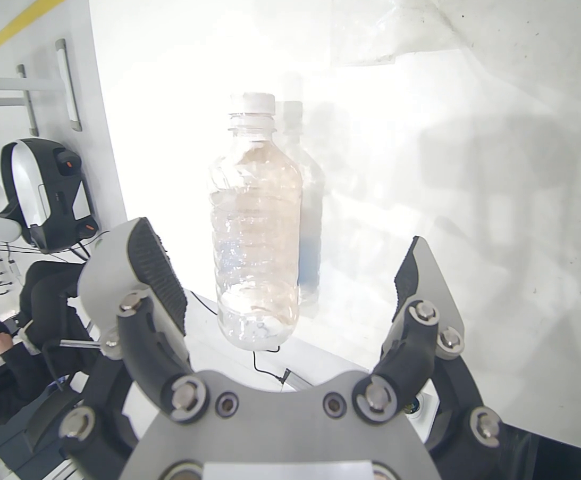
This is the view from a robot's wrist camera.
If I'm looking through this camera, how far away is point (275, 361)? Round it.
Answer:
50in
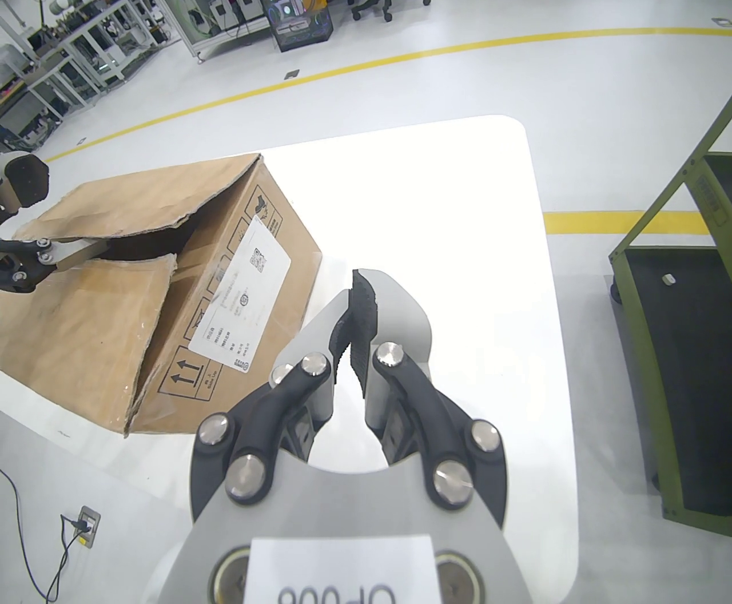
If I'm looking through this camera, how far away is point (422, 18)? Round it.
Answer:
77in
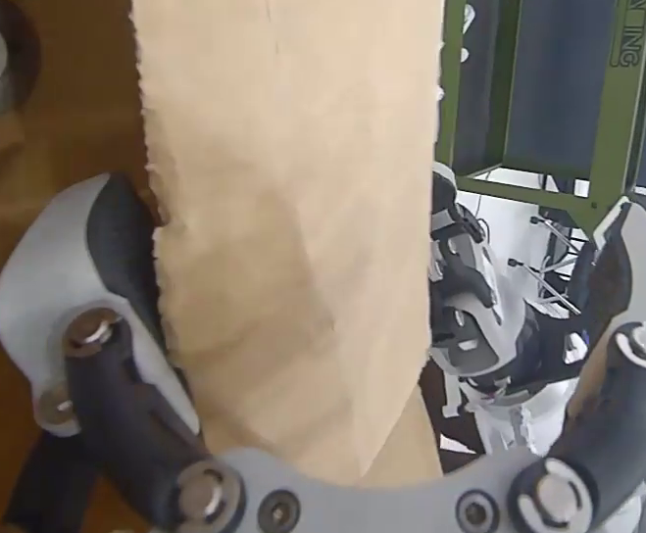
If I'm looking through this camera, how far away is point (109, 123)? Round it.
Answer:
9in
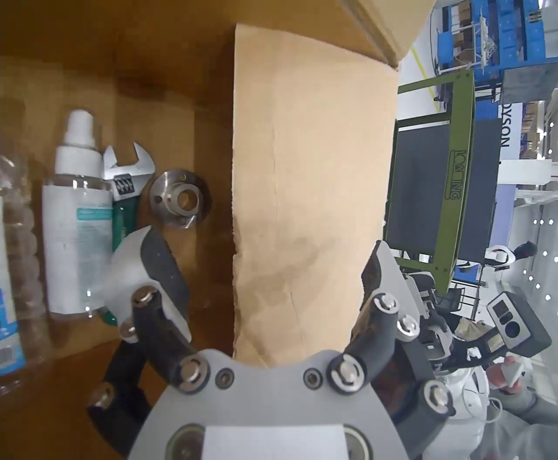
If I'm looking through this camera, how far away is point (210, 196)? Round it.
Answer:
9in
